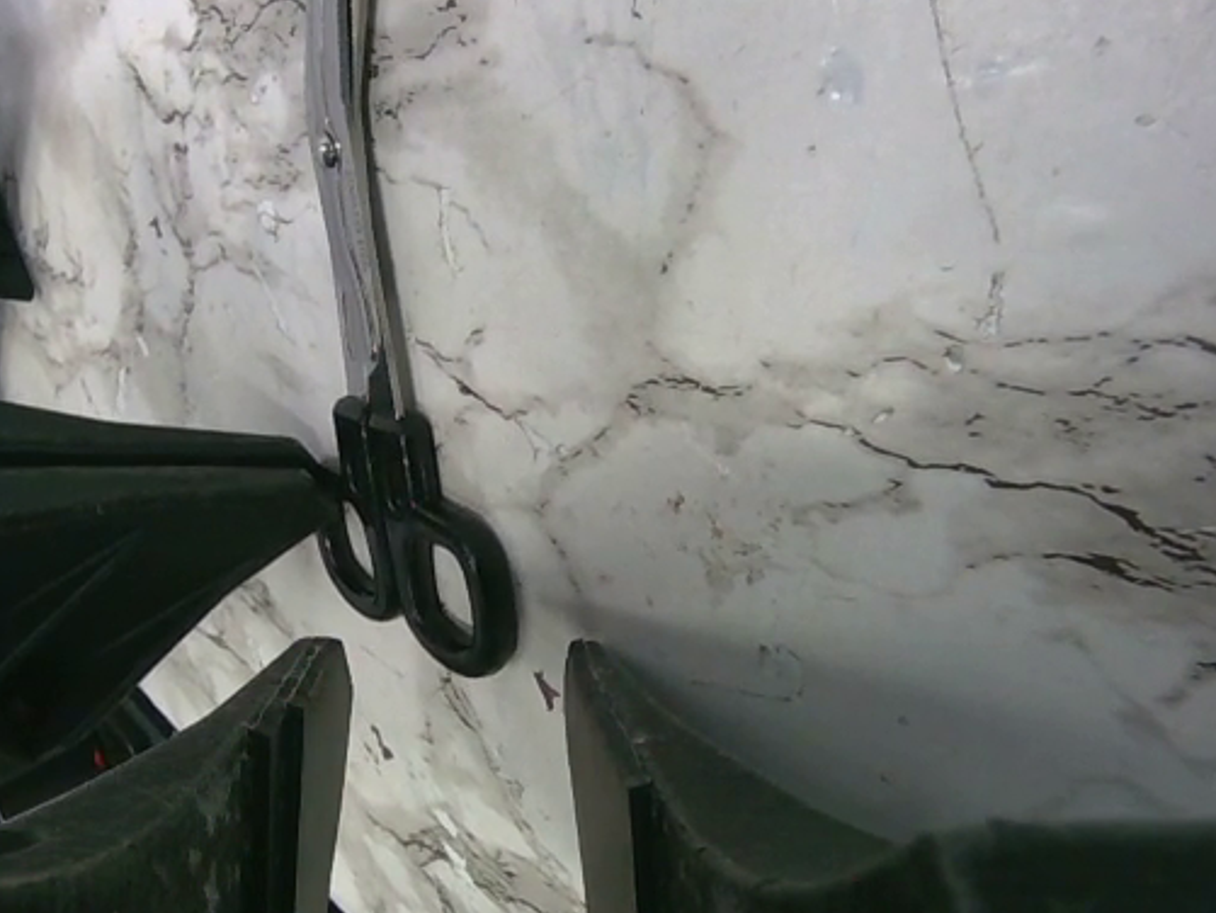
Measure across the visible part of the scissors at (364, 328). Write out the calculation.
Physical size ≈ 10.5 cm
Edges: (306, 67), (438, 660)
Size in pixels = √((438 − 306)² + (660 − 67)²) = 608 px
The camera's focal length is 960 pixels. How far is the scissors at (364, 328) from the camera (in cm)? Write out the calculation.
Depth = focal length × physical size ÷ size in pixels = 960 × 10.5 ÷ 608 = 16.6 cm
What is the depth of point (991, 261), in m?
0.08
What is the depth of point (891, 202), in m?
0.09
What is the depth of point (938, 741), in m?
0.10
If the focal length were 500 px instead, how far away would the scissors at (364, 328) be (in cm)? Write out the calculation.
Depth = focal length × physical size ÷ size in pixels = 500 × 10.5 ÷ 608 = 8.6 cm
